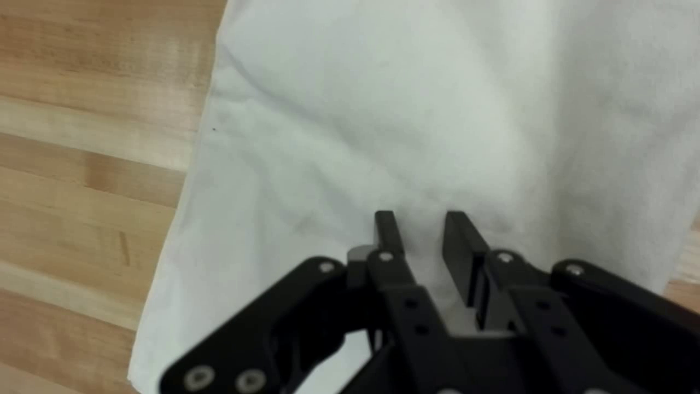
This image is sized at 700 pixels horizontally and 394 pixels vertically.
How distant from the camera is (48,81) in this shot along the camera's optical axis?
0.261 meters

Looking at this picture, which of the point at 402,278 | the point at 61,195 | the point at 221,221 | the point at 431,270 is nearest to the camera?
the point at 402,278

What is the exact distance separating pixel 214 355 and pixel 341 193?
0.132m

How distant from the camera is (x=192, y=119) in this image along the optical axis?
0.797ft

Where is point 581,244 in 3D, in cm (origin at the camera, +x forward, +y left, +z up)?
(18.3, -10.5, -2.2)

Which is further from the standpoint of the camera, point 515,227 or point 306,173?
point 306,173

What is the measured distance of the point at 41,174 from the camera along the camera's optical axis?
0.285 metres

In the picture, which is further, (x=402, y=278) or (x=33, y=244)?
(x=33, y=244)

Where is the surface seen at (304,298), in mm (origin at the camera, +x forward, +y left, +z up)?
(103, 12, -26)

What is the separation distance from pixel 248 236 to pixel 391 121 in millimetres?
107

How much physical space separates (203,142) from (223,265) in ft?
0.248

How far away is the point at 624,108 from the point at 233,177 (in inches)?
7.57

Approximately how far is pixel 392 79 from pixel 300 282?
113mm

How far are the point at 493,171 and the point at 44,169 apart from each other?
11.72 inches

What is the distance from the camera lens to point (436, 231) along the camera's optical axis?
0.199 meters

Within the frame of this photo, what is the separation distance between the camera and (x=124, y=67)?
0.804 ft

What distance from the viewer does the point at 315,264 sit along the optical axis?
0.118 metres

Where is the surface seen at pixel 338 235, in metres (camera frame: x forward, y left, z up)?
(0.217, 0.007, -0.021)

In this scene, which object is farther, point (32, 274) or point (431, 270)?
point (32, 274)

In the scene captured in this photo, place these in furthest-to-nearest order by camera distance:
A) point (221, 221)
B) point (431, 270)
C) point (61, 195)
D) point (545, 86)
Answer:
point (61, 195), point (221, 221), point (431, 270), point (545, 86)

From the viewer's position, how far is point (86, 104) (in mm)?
259

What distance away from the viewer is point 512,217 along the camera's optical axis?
18.8 cm

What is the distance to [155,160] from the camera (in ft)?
0.845
